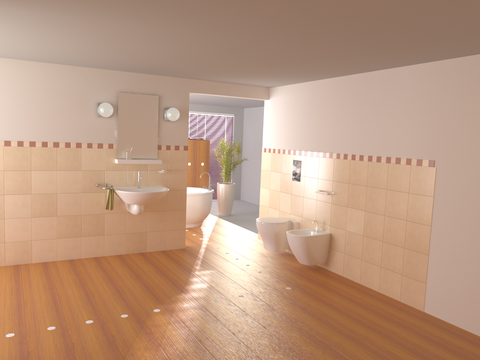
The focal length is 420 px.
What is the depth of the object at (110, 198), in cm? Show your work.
Edge pixels: (109, 184), (109, 210)
Real size ≈ 30.7 cm
Size in the image = 210 − 184 = 26 px
Distance = focal length × real size / size in the image = 420 × 30.7 / 26 = 495.9 cm
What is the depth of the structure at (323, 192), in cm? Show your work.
Edge pixels: (315, 191), (334, 194)
Real size ≈ 22.9 cm
Size in the image = √((334 − 315)² + (194 − 191)²) = 19 px
Distance = focal length × real size / size in the image = 420 × 22.9 / 19 = 506.2 cm
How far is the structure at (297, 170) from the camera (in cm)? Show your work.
Edge pixels: (297, 160), (296, 181)
Real size ≈ 27.7 cm
Size in the image = √((297 − 296)² + (181 − 160)²) = 21 px
Distance = focal length × real size / size in the image = 420 × 27.7 / 21 = 554.0 cm
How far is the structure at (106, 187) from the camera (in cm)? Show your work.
Edge pixels: (96, 186), (112, 186)
Real size ≈ 19.2 cm
Size in the image = 112 − 96 = 16 px
Distance = focal length × real size / size in the image = 420 × 19.2 / 16 = 504.0 cm
